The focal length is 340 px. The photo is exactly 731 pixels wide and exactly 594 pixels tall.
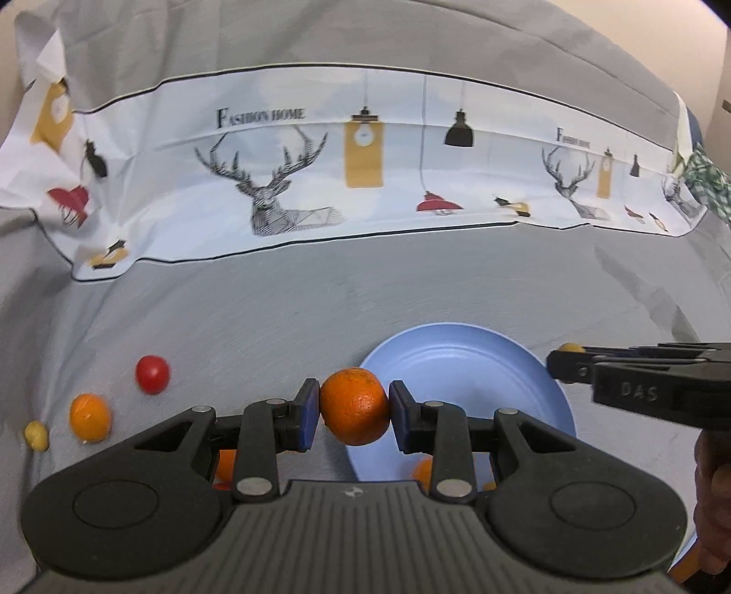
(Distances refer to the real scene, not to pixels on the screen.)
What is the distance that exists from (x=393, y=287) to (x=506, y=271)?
0.161 metres

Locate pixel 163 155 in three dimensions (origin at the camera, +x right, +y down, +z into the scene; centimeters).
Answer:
(-27.3, -21.3, 39.0)

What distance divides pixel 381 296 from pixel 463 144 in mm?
351

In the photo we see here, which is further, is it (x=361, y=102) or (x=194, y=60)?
(x=361, y=102)

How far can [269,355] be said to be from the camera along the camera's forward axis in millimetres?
295

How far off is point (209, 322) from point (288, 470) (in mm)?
164

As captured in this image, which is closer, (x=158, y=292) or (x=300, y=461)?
(x=300, y=461)

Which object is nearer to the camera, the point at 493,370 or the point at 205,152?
the point at 493,370

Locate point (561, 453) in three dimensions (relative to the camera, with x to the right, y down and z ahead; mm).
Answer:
(49, 35, 65)

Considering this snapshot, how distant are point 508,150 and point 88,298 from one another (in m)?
0.703

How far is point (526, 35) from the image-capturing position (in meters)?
0.419

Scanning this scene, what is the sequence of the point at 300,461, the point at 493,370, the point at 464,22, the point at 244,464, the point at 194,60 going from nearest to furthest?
1. the point at 244,464
2. the point at 300,461
3. the point at 493,370
4. the point at 194,60
5. the point at 464,22

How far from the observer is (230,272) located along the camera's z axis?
1.184 feet

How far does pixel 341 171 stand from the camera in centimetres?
49.9

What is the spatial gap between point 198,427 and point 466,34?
2.034 feet

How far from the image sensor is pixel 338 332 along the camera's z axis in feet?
1.055

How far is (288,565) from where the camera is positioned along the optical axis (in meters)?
0.040

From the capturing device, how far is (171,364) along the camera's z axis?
27.1 cm

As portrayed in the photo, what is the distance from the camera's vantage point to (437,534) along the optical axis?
1.87 inches

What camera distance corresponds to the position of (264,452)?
73 mm

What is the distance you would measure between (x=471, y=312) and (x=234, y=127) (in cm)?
39.8

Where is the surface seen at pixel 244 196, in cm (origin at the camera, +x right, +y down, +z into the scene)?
(-16.5, -15.9, 45.8)

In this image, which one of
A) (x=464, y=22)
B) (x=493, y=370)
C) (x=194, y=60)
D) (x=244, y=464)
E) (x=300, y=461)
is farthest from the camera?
(x=464, y=22)
